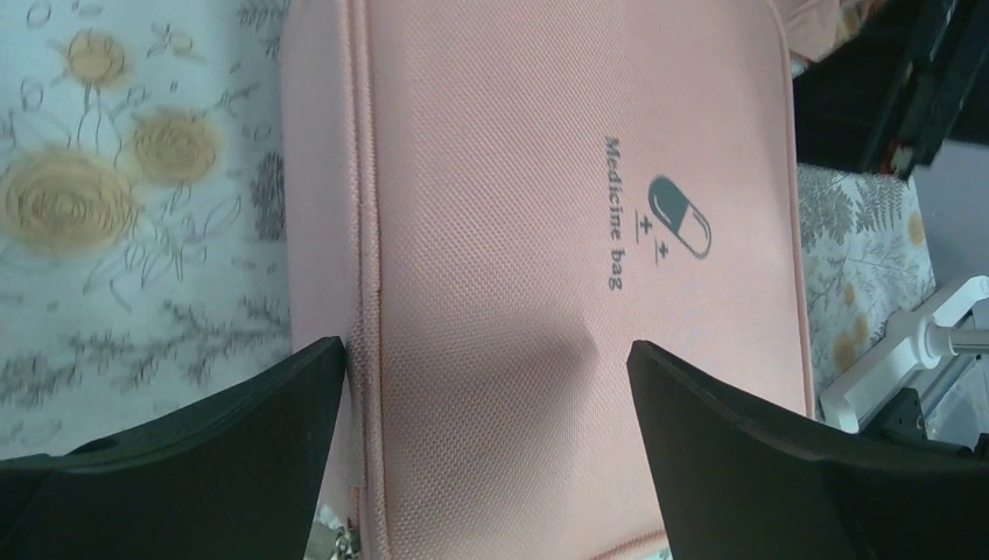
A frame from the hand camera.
1. How far is the dark pill logo at (674,210) from where the picture was taken, in inches? A rough figure will do. Leave out the unit.
8
2. How far do I shift left or right to line up with the dark pill logo at (674,210), in inches? A rough figure will do.
3 right
